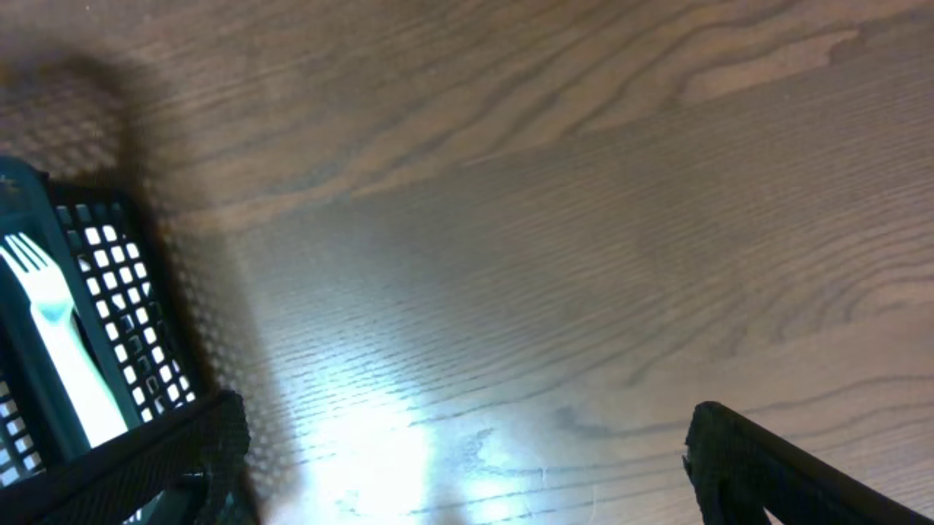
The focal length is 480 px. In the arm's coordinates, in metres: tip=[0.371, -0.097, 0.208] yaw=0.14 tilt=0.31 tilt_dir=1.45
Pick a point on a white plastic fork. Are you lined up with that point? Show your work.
White plastic fork: pixel (37, 271)
Going straight down, the gripper lands at: (437, 269)
Offset right in the picture ≈ -0.239 m
Offset up in the picture ≈ 0.002 m
Picture right, in the arm's axes = (cos(yaw), sin(yaw)) = (cos(0.14), sin(0.14)) = (0.990, 0.140)
Picture up, in the arm's axes = (-sin(yaw), cos(yaw)) = (-0.140, 0.990)
Move = offset right * picture right + offset up * picture up = -0.239 * (0.990, 0.140) + 0.002 * (-0.140, 0.990) = (-0.237, -0.031) m
Target = tip + move = (0.371, -0.097) + (-0.237, -0.031) = (0.134, -0.128) m
Distance to move = sqrt((-0.237)^2 + (-0.031)^2) = 0.239 m
Lined up (within 0.02 m)? 0.239 >= 0.02, so no
